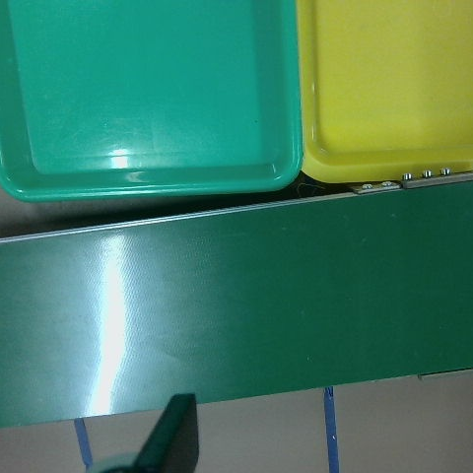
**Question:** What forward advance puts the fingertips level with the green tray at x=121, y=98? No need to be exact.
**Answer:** Estimated 24 centimeters.

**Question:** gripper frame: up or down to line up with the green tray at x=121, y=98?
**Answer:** You'd move up.

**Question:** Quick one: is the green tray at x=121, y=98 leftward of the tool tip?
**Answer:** yes

